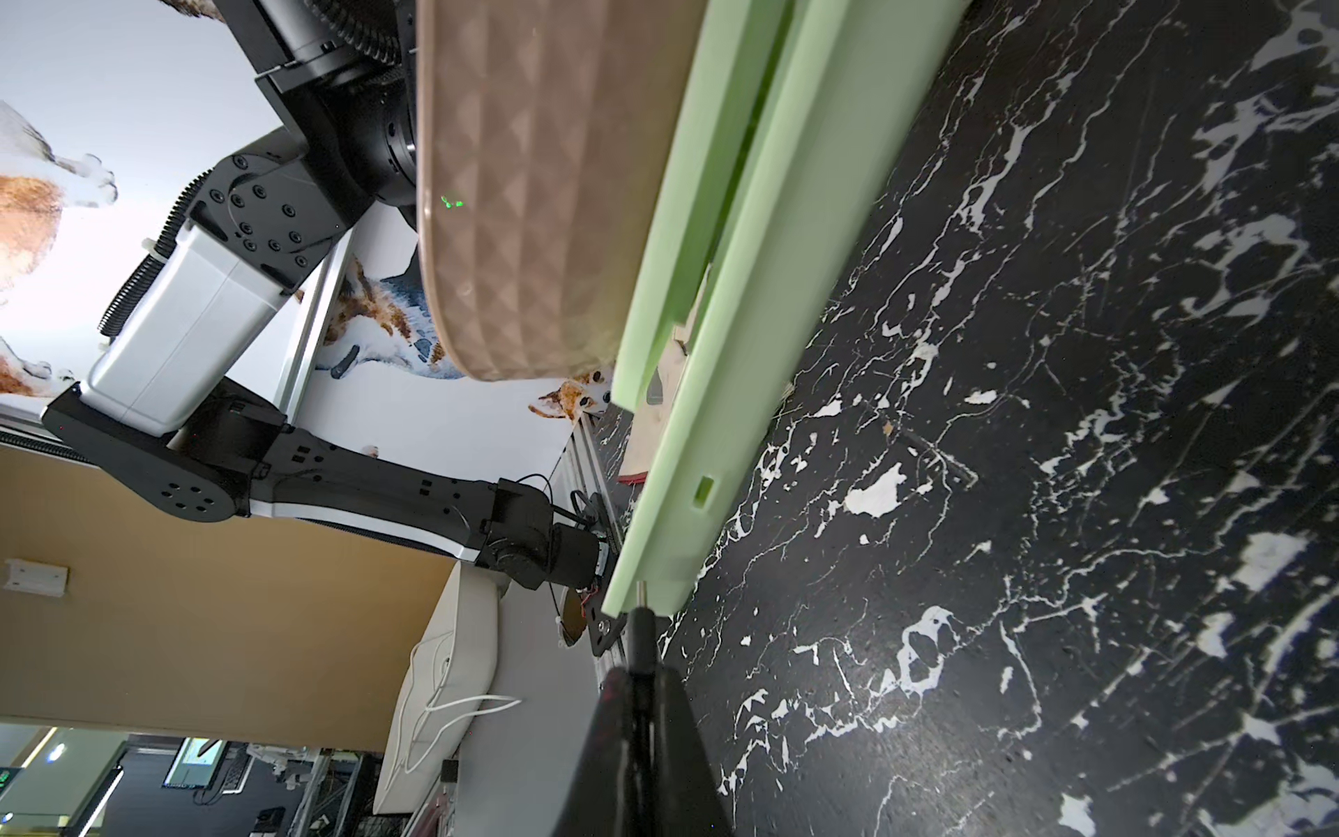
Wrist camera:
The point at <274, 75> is 0.351 m above the tabletop.
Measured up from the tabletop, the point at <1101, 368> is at 0.000 m.
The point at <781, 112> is 0.220 m above the tabletop.
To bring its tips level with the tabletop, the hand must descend 0.189 m.
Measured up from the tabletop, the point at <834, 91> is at 0.216 m.
